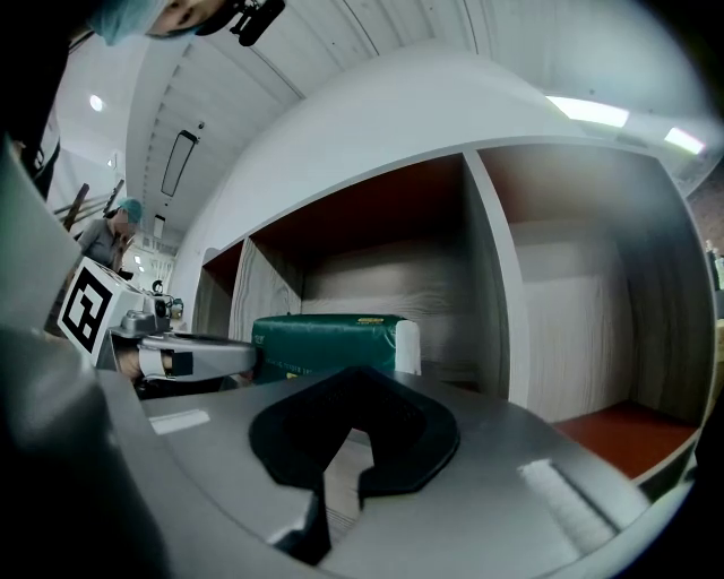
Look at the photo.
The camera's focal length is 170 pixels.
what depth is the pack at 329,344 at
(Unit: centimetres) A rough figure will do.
Looks like 12 centimetres.
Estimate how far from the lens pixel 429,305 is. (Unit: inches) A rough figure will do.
Depth: 9 inches.
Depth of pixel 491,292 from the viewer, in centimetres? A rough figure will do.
The depth is 11 centimetres.
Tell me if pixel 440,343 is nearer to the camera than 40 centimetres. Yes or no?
yes
